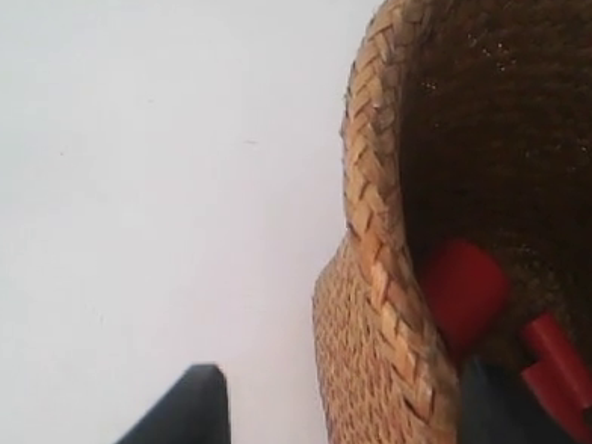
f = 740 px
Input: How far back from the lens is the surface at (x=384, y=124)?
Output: 0.194 meters
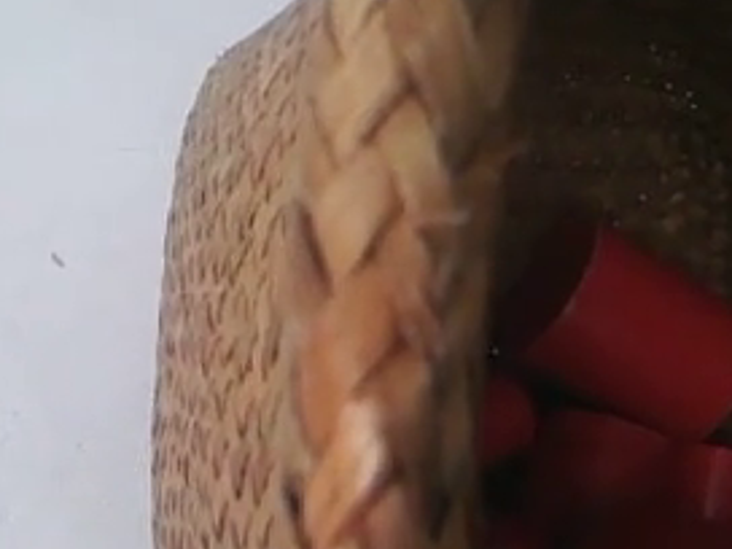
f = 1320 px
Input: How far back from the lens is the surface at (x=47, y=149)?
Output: 0.458 meters
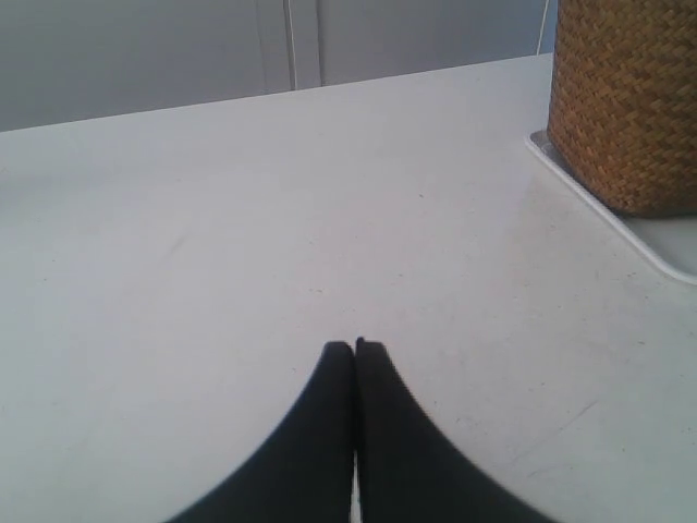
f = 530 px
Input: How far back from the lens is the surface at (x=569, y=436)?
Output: 0.279 meters
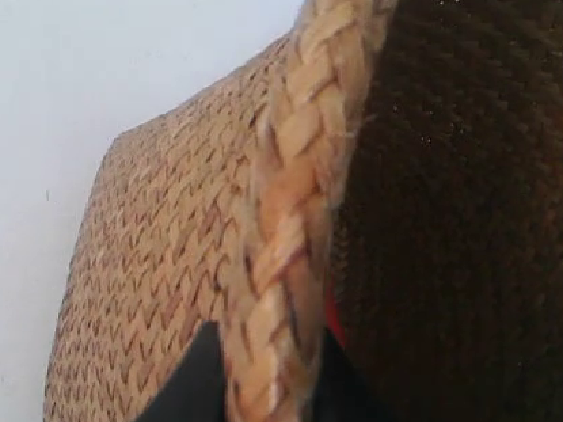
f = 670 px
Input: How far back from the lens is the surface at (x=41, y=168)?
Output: 0.330 meters
